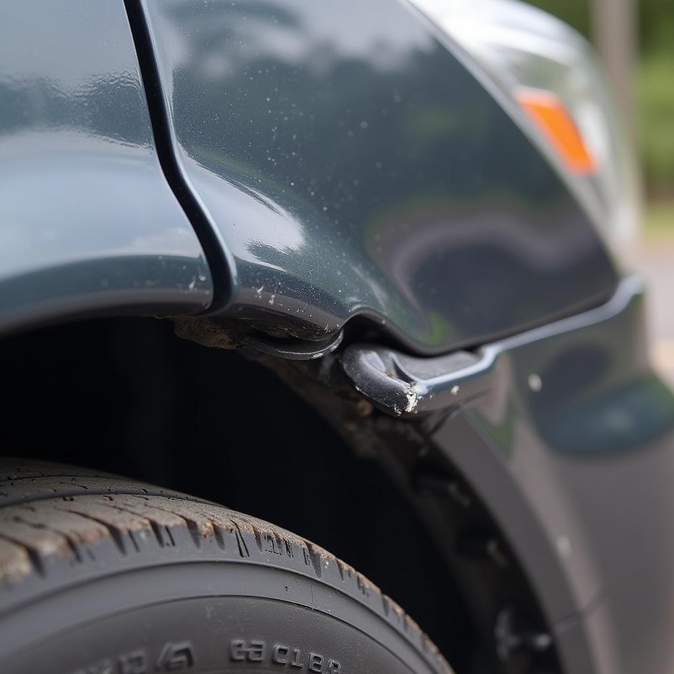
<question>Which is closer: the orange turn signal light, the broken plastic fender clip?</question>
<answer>broken plastic fender clip</answer>
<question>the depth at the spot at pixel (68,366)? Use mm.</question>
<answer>860</answer>
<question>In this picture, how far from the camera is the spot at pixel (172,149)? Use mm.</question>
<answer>742</answer>
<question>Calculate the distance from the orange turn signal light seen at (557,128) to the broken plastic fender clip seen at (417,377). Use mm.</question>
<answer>292</answer>
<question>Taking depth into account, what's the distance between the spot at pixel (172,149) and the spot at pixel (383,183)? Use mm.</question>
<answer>152</answer>
